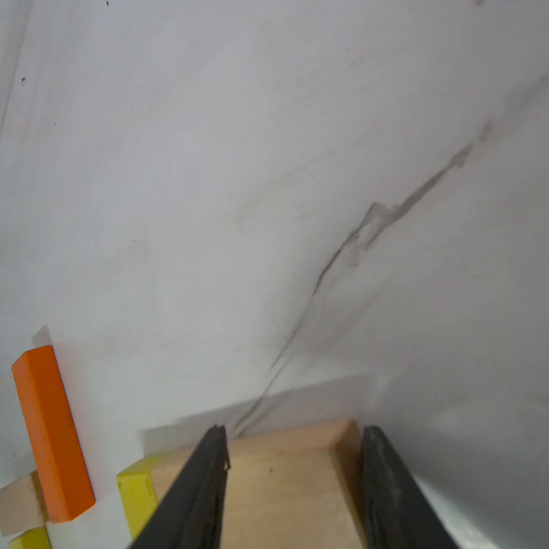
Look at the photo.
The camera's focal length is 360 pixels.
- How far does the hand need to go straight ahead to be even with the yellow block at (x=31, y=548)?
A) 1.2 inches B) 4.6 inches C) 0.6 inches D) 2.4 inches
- D
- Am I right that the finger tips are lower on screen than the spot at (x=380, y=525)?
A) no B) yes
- A
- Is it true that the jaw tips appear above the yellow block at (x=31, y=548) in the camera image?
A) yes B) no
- A
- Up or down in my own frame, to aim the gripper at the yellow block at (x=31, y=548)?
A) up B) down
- B
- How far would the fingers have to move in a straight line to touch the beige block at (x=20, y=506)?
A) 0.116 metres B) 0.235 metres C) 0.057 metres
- B
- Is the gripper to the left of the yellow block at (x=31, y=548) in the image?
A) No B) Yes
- A
